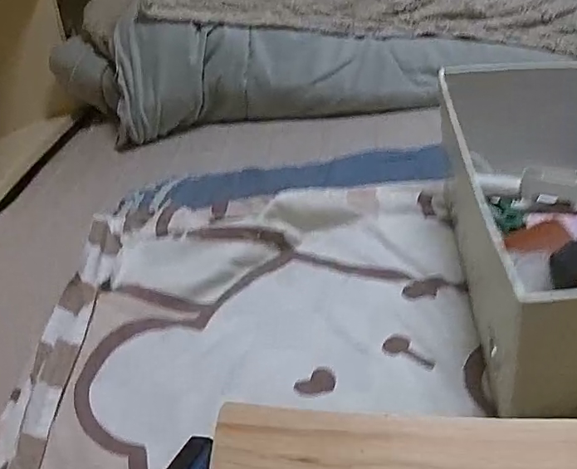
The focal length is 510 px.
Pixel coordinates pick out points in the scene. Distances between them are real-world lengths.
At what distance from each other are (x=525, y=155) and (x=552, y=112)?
0.047 meters

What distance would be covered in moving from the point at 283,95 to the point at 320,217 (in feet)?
1.026

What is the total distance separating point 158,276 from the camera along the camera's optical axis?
39.4 centimetres

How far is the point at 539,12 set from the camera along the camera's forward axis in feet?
2.124

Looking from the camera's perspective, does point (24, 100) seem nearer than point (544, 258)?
No

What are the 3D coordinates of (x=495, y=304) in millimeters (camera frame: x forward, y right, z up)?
(231, 99, -33)

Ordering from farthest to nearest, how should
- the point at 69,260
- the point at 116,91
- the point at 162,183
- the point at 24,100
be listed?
the point at 24,100 > the point at 116,91 > the point at 162,183 > the point at 69,260

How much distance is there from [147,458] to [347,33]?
0.604 meters

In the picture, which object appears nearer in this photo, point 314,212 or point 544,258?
point 544,258

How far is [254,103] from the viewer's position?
2.290 ft

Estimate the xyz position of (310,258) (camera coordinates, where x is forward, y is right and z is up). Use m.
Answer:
(0.414, 0.017, -0.019)

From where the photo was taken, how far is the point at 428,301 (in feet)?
1.127

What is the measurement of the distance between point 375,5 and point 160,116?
0.338 metres

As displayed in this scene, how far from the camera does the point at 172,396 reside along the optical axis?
0.308 meters

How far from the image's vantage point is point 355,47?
0.680 meters

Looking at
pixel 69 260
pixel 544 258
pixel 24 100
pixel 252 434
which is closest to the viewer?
pixel 252 434

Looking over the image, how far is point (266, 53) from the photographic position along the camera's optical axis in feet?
2.217

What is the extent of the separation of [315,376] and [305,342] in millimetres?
32

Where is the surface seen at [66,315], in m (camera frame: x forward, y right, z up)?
(0.361, -0.172, -0.055)

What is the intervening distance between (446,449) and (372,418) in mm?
17

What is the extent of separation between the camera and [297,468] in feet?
0.319

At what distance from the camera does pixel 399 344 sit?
1.040ft
